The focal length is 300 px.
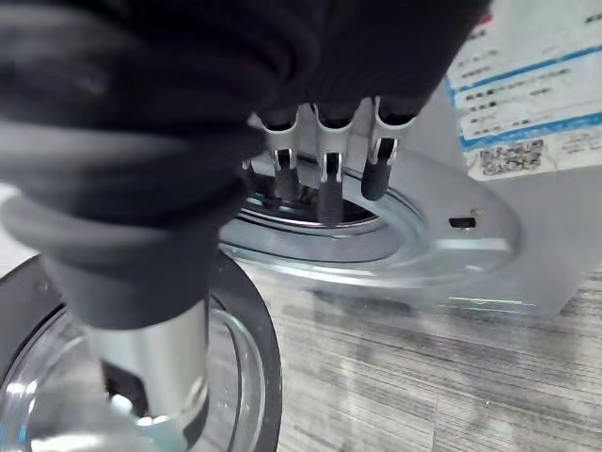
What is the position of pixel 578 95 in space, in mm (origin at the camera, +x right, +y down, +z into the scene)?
(156, -77, 156)

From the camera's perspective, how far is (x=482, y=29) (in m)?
0.138

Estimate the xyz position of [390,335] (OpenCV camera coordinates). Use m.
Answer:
(0.222, 0.203, 0.637)

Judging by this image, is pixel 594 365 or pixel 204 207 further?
pixel 594 365

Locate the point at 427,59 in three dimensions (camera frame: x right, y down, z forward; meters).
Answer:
(0.034, -0.044, 0.073)

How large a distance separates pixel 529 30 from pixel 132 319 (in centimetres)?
19.6

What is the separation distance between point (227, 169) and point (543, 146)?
0.219 metres

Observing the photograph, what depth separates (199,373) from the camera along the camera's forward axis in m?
0.080

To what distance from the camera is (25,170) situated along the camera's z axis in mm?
46

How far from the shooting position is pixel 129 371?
2.71 inches

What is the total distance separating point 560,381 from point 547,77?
20.49 inches

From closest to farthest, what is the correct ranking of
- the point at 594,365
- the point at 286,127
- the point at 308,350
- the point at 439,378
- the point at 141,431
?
1. the point at 141,431
2. the point at 286,127
3. the point at 594,365
4. the point at 439,378
5. the point at 308,350

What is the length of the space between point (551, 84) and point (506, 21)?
4.9 centimetres

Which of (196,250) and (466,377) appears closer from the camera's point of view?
(196,250)

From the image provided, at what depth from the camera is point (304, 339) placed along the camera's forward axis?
768mm

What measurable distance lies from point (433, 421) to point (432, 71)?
640 mm

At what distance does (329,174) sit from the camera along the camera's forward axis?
16.4 cm

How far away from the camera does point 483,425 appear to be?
502 mm

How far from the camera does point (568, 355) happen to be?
18.16 inches

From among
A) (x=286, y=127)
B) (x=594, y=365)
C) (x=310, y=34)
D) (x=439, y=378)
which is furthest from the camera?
(x=439, y=378)

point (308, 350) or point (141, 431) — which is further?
point (308, 350)

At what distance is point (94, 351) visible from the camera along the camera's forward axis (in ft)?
0.231
